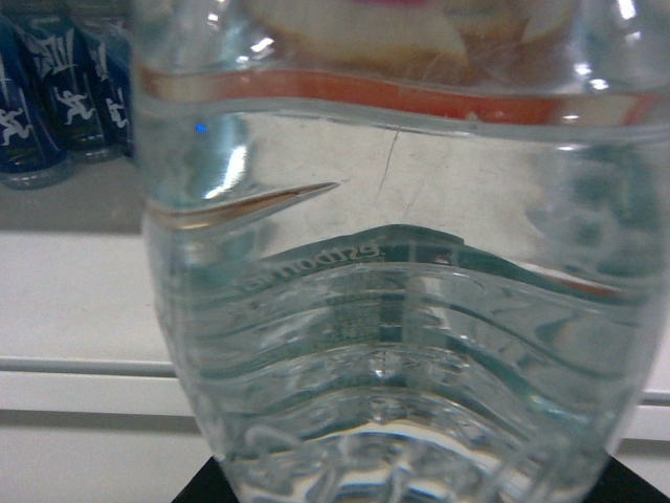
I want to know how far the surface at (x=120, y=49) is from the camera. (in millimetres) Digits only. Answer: 386
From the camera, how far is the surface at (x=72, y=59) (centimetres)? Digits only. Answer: 40.6
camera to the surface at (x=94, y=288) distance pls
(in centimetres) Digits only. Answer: 30.6
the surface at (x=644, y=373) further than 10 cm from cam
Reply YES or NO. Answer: YES
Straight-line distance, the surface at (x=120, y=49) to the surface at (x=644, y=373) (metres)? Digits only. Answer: 0.472
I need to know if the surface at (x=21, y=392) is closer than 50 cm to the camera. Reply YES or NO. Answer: YES
